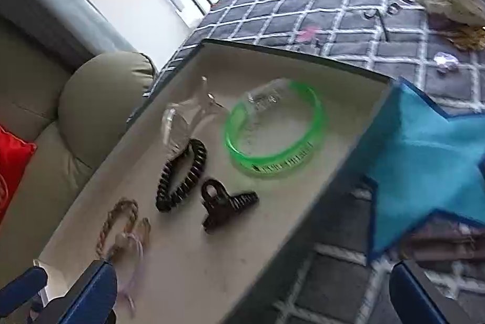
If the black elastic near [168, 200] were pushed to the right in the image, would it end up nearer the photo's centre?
yes
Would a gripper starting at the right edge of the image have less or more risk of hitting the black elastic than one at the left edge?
less
